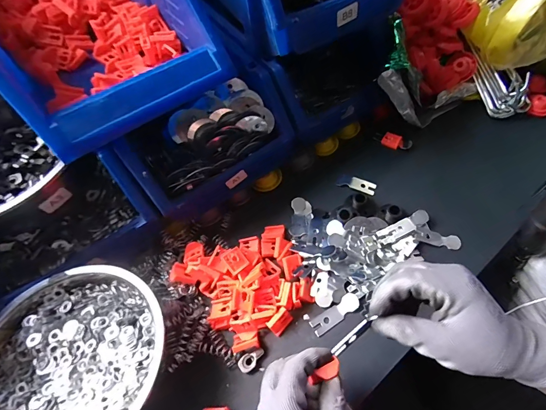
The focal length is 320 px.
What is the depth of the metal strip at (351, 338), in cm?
26.9
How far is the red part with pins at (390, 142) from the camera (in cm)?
52.9
